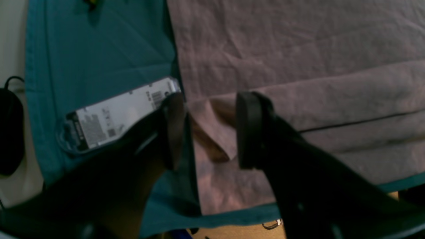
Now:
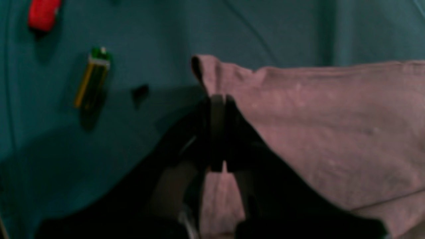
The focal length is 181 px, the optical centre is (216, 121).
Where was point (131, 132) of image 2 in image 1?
[128, 29]
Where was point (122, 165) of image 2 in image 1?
[123, 55]
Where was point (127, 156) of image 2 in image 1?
[126, 48]
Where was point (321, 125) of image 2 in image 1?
out of view
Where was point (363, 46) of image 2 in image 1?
out of view
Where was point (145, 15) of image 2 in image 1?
out of view
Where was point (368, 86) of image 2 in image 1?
out of view
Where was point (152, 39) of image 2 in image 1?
out of view
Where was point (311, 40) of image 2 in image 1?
out of view
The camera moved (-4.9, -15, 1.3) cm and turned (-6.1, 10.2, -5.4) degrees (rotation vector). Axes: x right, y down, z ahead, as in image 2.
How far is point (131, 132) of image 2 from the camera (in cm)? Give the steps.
In image 1: (128, 29)
Lens distortion: small
Corrected for the turn = (128, 29) rotated by (6.1, -10.2, 5.4) degrees = (88, -21)
Shift in y = -21 - 132 = -153 px
Pixels from centre = -21 - 121 = -142 px
Depth = (focal length * move down - pixels from centre * move ahead) / shift = (181 * (-15) - (-142) * 1.3) / (-153) = (-2715 - (-184.6)) / (-153) = -2530.4 / (-153) = 16.5 cm
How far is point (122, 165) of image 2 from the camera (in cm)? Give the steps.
In image 1: (123, 55)
Lens distortion: small
Corrected for the turn = (123, 55) rotated by (6.1, -10.2, 5.4) degrees = (80, 11)
Shift in y = 11 - 165 = -154 px
Pixels from centre = 11 - 121 = -110 px
Depth = (focal length * move down - pixels from centre * move ahead) / shift = (181 * (-15) - (-110) * 1.3) / (-154) = (-2715 - (-143)) / (-154) = -2572 / (-154) = 16.7 cm
